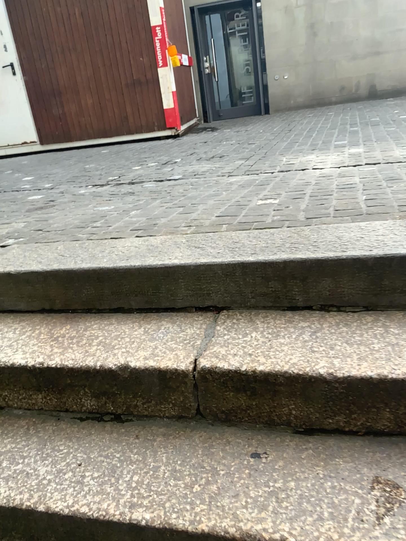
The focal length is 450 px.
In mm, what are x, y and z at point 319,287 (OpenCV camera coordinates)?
(333, 65, 1284)

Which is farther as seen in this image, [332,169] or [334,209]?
[332,169]

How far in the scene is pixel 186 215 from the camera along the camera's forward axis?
2029mm

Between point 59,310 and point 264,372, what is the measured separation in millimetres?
821

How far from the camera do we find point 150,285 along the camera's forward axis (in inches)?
56.1

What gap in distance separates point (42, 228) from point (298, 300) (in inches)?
56.7

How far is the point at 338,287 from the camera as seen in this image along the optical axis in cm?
127

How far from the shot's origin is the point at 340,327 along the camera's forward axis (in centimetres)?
122

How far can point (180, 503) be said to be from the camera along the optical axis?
0.94m

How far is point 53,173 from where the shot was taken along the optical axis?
4.74 meters

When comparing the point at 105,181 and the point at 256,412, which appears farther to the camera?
the point at 105,181

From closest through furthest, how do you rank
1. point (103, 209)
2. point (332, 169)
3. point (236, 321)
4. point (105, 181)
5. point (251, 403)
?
point (251, 403) < point (236, 321) < point (103, 209) < point (332, 169) < point (105, 181)

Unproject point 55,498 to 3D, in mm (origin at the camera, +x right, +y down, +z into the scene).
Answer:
(-330, 527, 1015)

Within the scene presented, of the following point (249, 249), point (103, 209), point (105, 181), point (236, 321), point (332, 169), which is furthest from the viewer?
point (105, 181)

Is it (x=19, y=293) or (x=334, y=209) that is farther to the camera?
(x=334, y=209)

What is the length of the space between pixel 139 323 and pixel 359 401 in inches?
27.1

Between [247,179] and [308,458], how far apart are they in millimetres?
2192

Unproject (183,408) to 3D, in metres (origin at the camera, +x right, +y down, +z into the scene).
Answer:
(-0.05, 0.37, 1.18)

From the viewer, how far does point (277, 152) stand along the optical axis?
407cm

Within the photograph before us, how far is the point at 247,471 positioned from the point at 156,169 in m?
3.40

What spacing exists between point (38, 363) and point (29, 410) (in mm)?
156

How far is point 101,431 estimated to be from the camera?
1.22 m

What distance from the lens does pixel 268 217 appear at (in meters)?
1.79
